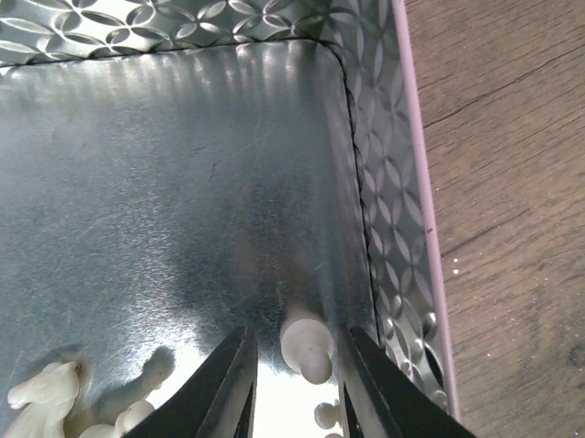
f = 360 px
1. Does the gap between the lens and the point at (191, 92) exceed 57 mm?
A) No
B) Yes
B
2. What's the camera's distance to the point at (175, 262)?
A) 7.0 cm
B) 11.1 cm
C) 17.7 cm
B
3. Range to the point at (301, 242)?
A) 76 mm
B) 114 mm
B
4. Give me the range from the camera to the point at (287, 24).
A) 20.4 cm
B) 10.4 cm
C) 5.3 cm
B
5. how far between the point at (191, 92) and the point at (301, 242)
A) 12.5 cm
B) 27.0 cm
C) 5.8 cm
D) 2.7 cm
C
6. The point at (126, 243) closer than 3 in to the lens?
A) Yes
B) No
B
